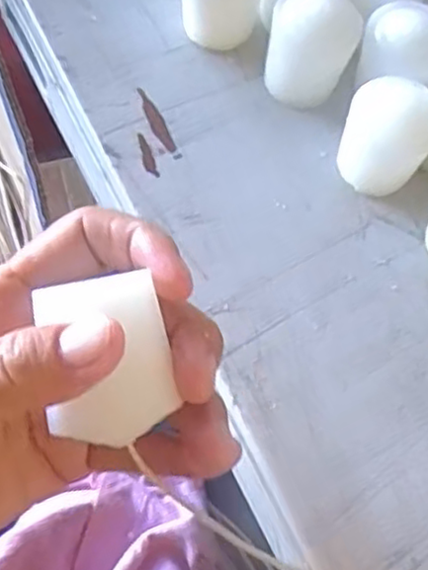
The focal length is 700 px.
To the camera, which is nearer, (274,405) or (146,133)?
(274,405)

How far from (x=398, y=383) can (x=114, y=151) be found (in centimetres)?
15.9

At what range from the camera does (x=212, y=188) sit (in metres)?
0.310

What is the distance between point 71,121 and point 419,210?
0.165 meters

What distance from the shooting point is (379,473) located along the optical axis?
0.877 feet

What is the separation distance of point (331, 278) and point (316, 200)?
1.48 inches

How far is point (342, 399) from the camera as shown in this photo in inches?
10.96

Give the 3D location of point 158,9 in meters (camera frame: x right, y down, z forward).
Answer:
(-0.026, -0.134, 0.345)

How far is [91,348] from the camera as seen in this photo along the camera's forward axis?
17.4 centimetres

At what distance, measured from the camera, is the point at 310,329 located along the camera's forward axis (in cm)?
28.9

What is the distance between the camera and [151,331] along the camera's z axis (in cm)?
19.0

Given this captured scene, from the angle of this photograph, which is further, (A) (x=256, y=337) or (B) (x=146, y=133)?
(B) (x=146, y=133)

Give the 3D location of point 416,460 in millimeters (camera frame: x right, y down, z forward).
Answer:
(79, 68, 269)

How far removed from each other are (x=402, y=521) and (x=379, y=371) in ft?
0.190

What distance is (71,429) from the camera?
194mm

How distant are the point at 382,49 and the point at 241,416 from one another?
16.6 centimetres

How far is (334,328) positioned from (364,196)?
0.210 ft

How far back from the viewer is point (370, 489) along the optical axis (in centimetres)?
26.5

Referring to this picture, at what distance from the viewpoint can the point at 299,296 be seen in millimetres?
293

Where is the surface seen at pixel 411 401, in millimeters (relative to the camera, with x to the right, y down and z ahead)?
(80, 47, 279)
